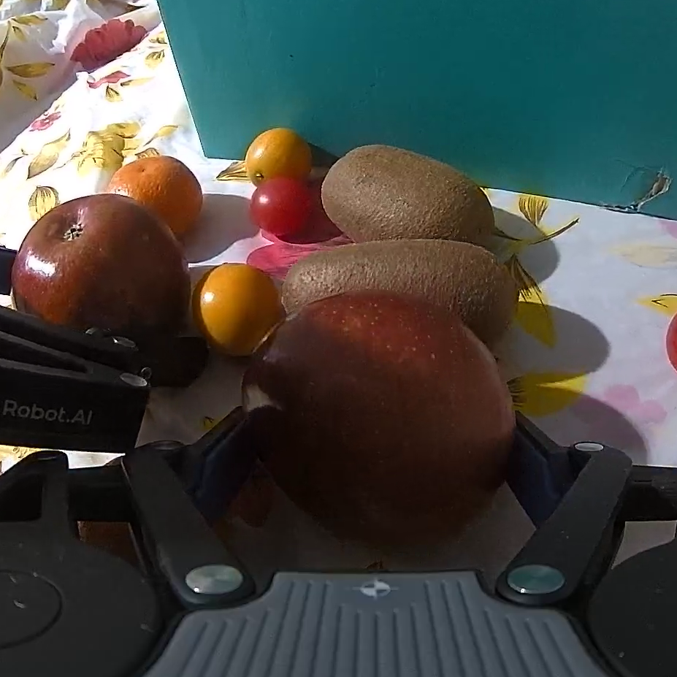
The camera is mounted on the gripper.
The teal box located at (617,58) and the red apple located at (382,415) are 15.5 centimeters apart.
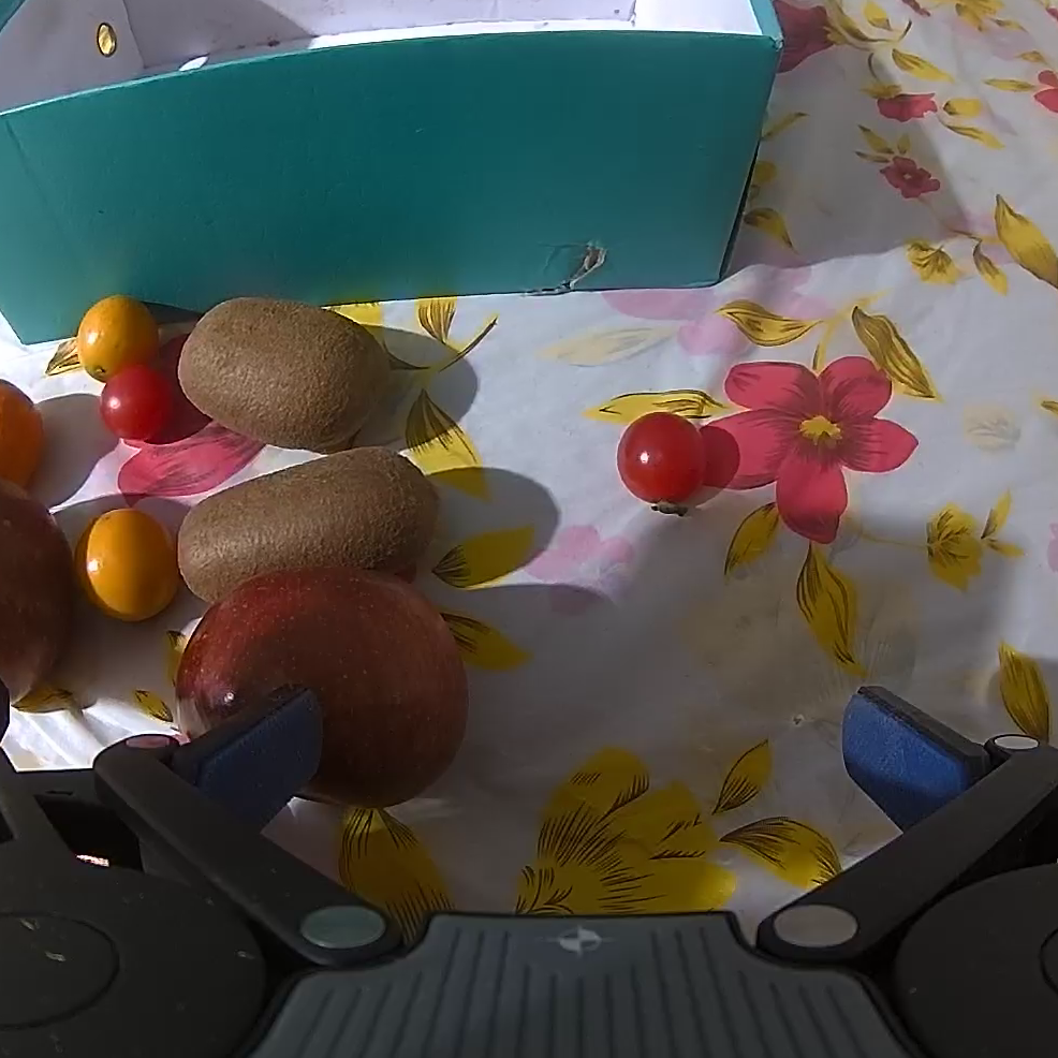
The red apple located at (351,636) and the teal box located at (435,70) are 14.5 centimeters apart.
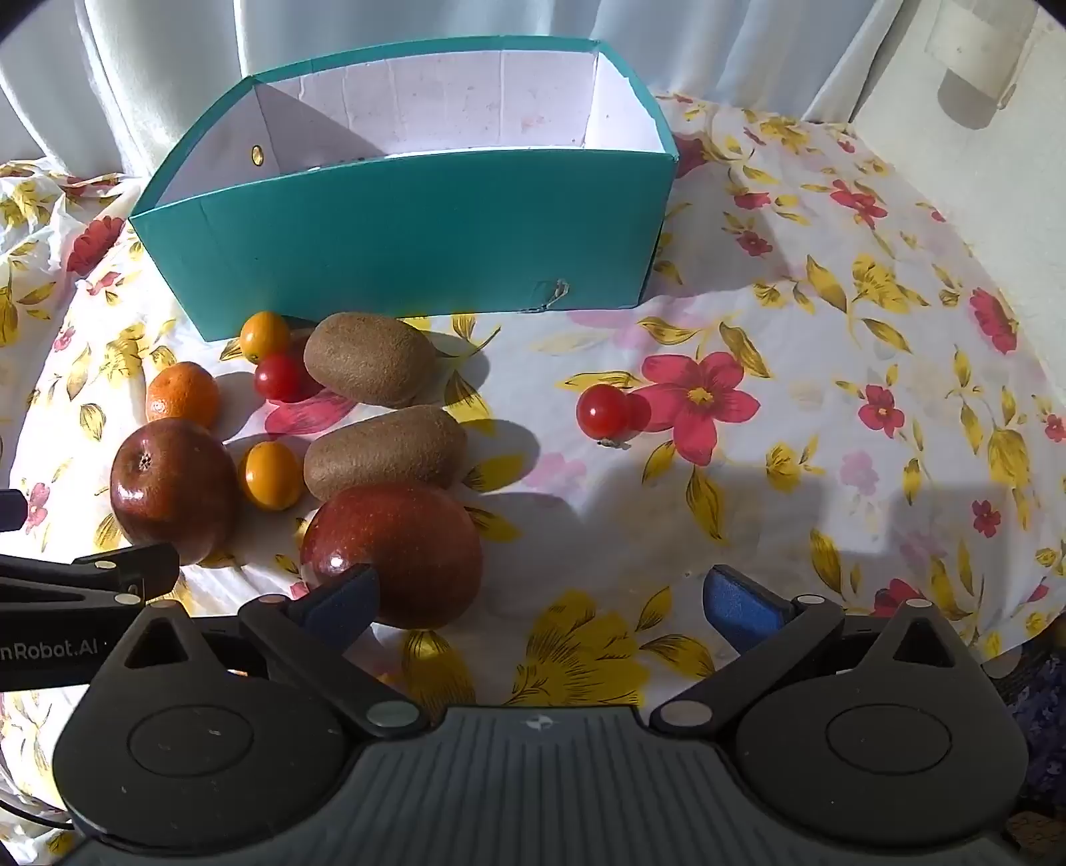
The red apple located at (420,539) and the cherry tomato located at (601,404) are 11.2 centimeters apart.
